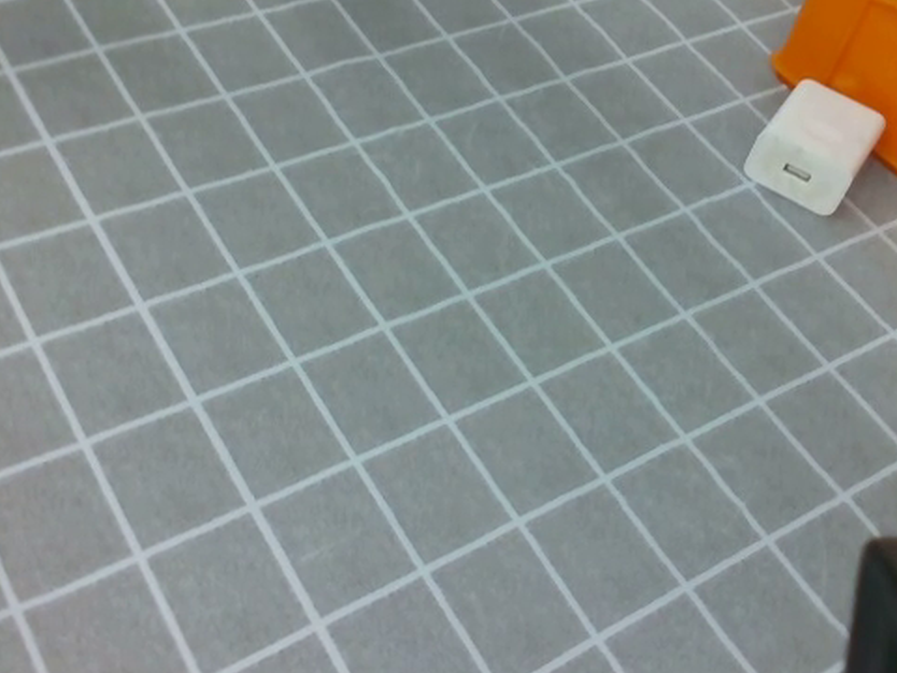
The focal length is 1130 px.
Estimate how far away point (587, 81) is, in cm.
57.0
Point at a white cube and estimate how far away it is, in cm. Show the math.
Position in the image: (813, 148)
Endpoints: (785, 195), (842, 96)
Size in pixels = sqrt((842 - 785)^2 + (195 - 96)^2) = 114 px
Physical size: about 5.7 cm
Depth = focal length * physical size / size in pixels = 1130 * 5.7 / 114 = 56.5 cm
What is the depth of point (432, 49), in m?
0.565
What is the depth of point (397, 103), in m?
0.536
